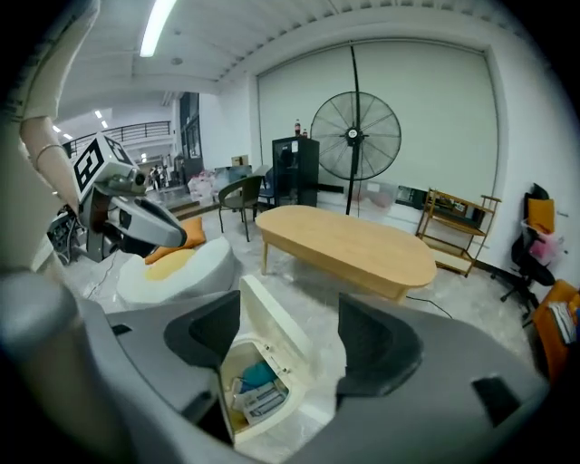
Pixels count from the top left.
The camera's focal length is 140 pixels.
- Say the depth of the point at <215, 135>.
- Around 273.4 cm.
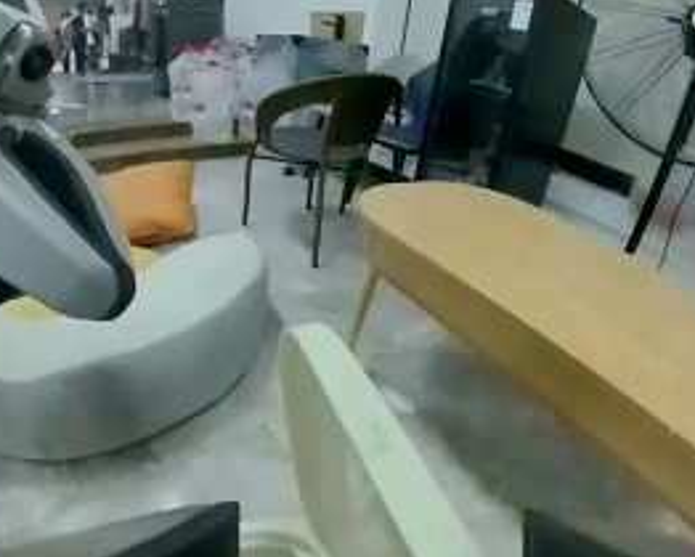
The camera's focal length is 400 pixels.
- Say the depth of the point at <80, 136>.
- Around 226.5 cm.
